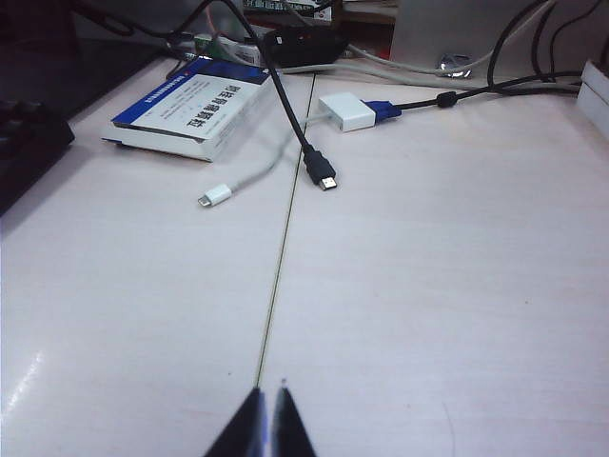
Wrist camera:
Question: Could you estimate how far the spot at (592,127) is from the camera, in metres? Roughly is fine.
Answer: The depth is 0.49 metres.

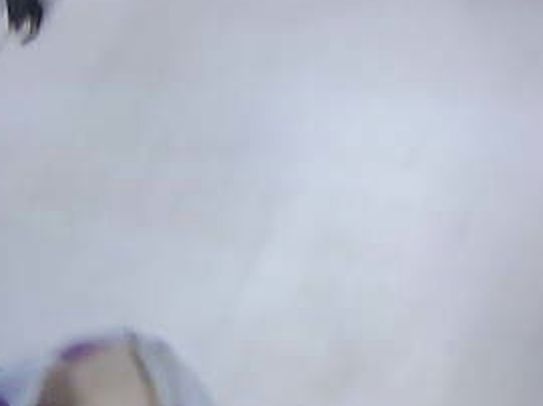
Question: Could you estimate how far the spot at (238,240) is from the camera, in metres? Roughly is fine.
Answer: The depth is 0.37 metres.

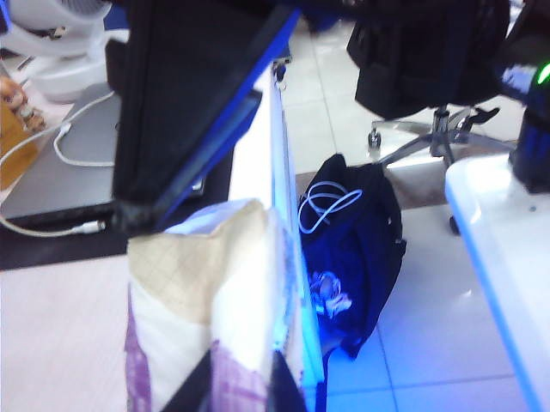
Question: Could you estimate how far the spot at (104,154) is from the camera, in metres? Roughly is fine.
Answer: The depth is 0.47 metres.

